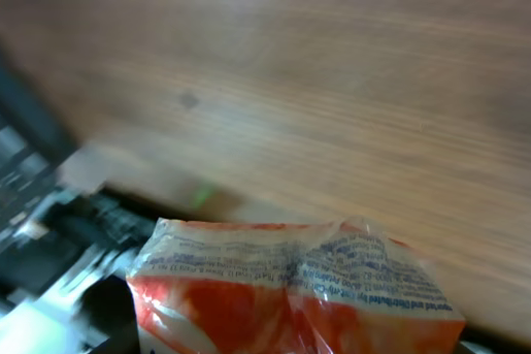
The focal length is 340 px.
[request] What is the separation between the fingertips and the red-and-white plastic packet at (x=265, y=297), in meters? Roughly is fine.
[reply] About 0.03m
